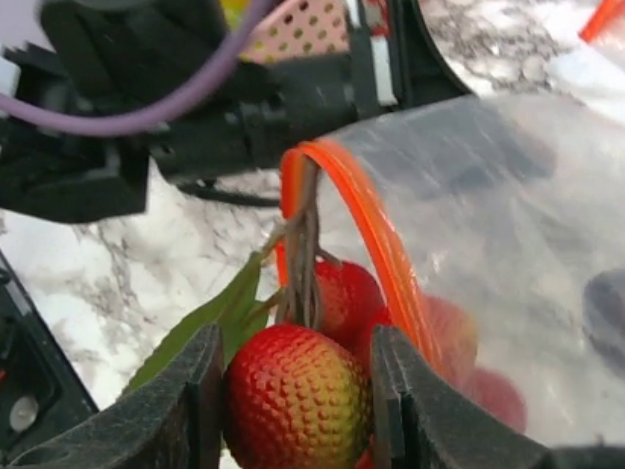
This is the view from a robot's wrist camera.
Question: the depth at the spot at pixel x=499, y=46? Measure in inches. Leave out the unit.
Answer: 17

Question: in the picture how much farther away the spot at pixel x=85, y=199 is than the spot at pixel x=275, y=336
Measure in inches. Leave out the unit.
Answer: 7

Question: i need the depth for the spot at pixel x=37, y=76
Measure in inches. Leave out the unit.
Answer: 12

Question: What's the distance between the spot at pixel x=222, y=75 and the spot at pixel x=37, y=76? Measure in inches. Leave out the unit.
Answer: 4

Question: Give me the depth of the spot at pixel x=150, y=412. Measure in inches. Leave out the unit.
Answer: 3

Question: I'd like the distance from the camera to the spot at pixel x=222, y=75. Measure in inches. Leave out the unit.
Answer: 10

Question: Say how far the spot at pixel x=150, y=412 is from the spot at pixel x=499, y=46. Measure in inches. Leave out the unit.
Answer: 16

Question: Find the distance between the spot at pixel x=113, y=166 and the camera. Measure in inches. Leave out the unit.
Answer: 12

